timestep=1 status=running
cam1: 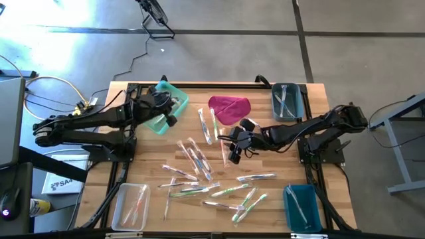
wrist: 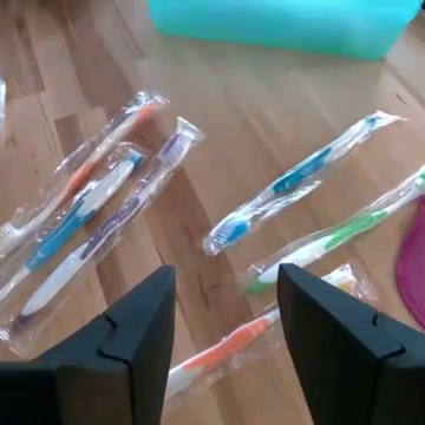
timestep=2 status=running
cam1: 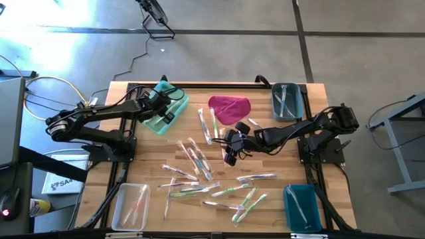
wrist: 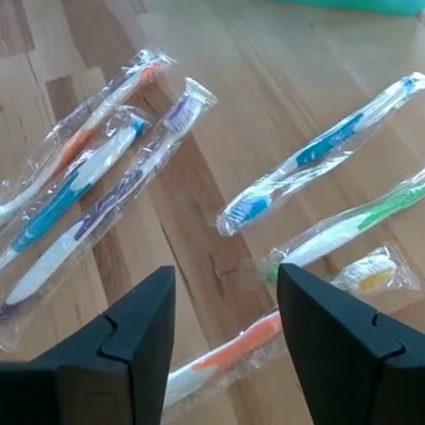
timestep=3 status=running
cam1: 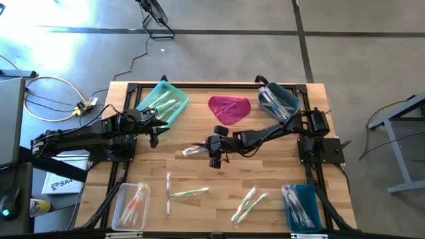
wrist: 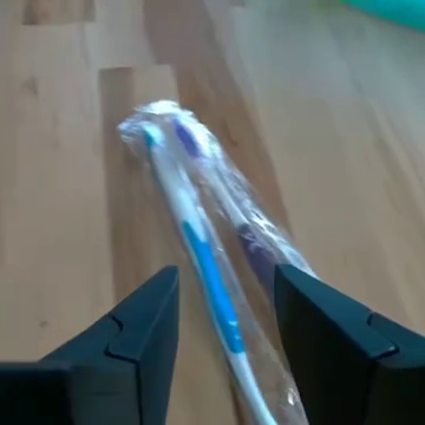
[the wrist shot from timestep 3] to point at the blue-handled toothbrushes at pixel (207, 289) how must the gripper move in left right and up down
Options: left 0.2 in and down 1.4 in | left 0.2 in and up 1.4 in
left 0.2 in and down 1.4 in
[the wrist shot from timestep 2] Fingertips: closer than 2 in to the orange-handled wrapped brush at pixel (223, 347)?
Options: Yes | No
No
